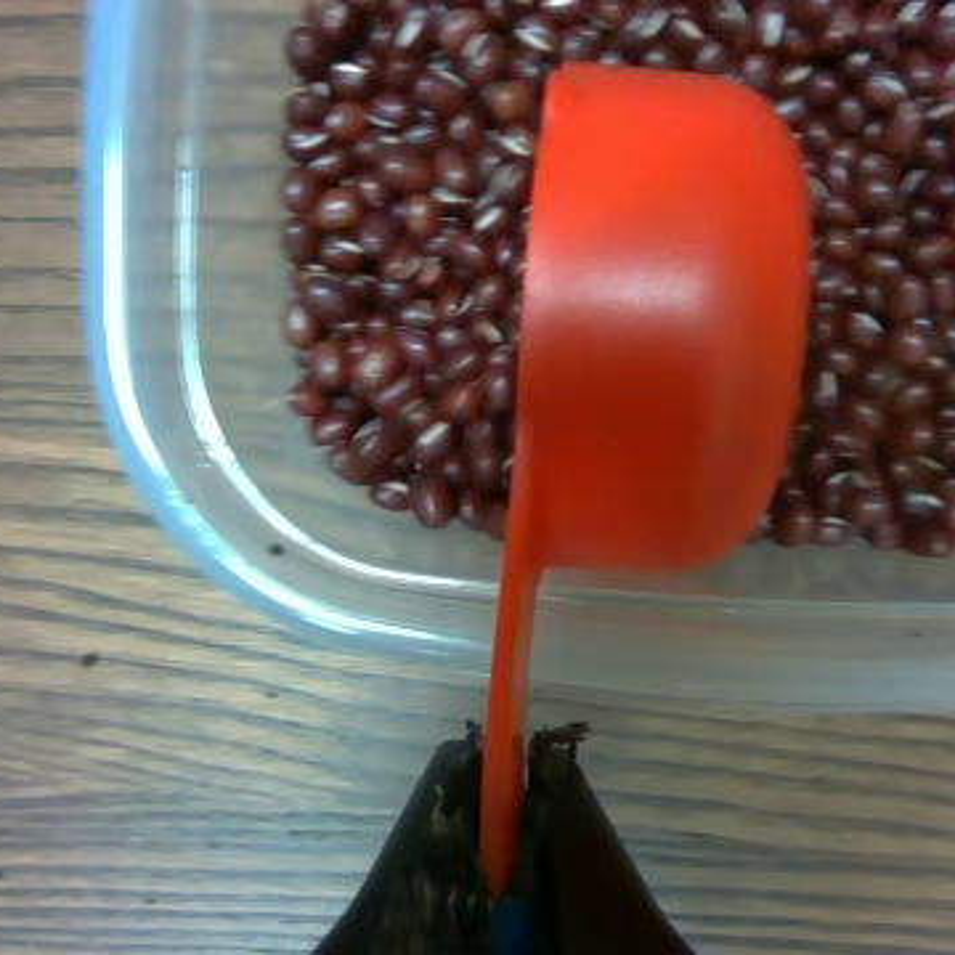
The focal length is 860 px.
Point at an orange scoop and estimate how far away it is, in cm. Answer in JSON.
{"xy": [667, 293], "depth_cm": 9.0}
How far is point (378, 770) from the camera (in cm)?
17.6
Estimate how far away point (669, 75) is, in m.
0.104
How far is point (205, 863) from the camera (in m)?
0.179
